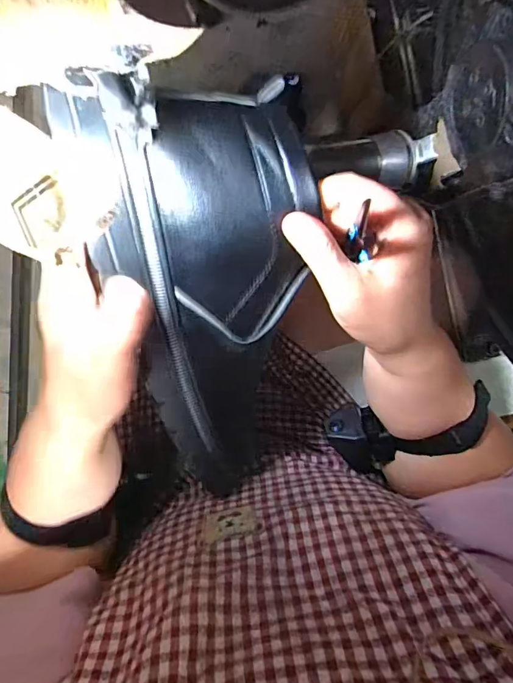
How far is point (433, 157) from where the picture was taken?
0.334m

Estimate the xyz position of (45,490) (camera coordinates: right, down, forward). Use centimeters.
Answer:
(-13.8, 9.7, 28.8)

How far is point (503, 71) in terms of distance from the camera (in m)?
0.216

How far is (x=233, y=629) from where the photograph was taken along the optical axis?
0.248 m

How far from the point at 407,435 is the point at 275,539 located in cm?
12.3

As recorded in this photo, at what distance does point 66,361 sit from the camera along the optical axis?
24.2cm

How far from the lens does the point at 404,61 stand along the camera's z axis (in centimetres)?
47.6

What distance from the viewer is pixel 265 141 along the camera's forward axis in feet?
0.747

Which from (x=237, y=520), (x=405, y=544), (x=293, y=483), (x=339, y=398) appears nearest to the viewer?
(x=405, y=544)

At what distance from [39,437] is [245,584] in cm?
15.5

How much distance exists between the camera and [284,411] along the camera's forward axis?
51.9 centimetres

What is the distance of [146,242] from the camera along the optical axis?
0.742 ft

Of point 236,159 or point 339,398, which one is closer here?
point 236,159

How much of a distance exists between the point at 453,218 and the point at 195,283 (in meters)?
0.319

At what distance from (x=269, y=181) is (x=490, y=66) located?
127mm

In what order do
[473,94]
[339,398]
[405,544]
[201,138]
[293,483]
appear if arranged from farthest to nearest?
[339,398] → [293,483] → [405,544] → [473,94] → [201,138]

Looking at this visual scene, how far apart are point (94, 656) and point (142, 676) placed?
0.044 metres

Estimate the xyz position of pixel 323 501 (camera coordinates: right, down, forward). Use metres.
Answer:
(0.049, 0.117, 0.323)

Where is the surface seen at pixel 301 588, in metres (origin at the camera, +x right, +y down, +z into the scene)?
(0.027, 0.150, 0.268)

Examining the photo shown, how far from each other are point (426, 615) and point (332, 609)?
1.96 inches

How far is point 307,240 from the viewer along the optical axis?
9.31 inches

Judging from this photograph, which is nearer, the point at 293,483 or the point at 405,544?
the point at 405,544

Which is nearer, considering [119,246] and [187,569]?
[119,246]
